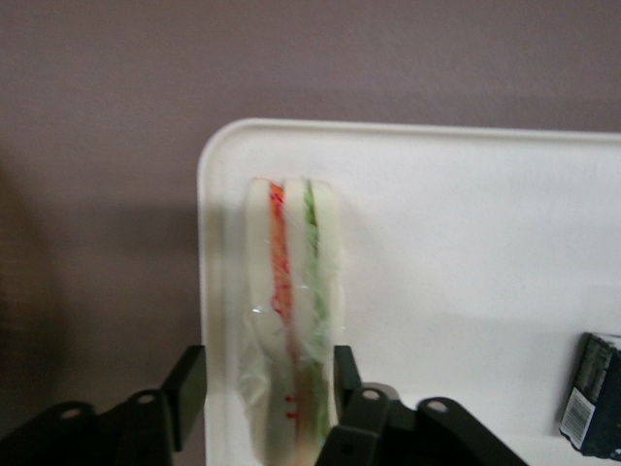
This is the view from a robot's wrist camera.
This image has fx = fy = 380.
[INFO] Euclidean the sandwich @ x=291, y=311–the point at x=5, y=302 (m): 0.209
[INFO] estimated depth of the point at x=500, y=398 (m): 0.251
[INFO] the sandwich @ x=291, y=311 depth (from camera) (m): 0.186
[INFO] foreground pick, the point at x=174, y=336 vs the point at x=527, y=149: point at x=527, y=149
